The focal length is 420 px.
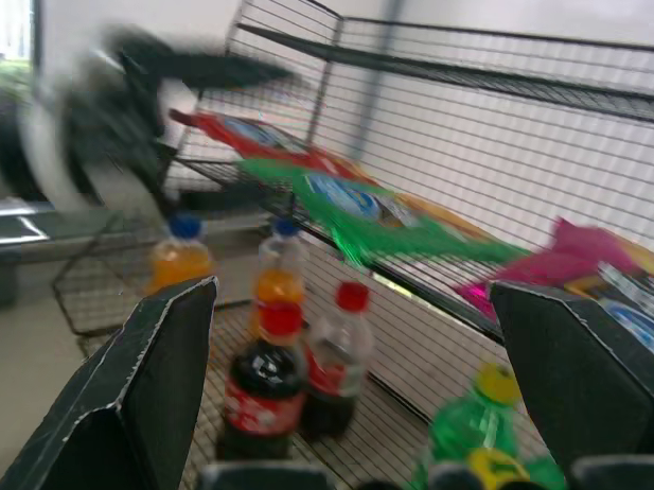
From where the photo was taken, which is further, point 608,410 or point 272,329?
point 272,329

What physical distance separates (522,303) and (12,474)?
9.1 centimetres

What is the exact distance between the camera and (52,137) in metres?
0.190

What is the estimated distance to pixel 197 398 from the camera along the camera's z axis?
0.085 m

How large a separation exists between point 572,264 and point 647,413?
192 millimetres

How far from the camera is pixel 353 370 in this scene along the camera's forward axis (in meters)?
0.370

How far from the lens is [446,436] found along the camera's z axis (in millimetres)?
295

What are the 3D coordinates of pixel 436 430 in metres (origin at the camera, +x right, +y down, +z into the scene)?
(0.080, 0.135, 0.303)

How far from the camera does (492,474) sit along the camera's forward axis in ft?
0.700

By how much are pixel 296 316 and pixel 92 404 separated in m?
0.251

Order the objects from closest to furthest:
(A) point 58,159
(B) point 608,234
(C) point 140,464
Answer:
(C) point 140,464 < (A) point 58,159 < (B) point 608,234

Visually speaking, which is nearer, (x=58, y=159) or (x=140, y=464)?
(x=140, y=464)

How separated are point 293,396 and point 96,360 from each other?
0.888ft

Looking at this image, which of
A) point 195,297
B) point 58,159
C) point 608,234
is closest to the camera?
point 195,297

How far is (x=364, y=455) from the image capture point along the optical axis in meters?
0.399

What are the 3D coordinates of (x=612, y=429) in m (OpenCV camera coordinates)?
(0.044, 0.029, 0.065)

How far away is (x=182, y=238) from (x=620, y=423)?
0.377 metres

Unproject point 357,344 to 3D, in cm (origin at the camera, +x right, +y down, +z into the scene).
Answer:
(2.7, 8.7, 36.7)

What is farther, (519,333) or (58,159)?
(58,159)

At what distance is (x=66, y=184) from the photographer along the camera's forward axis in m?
0.198

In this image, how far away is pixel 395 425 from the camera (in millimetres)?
443

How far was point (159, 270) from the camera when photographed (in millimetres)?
397

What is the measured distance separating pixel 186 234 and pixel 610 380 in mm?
373
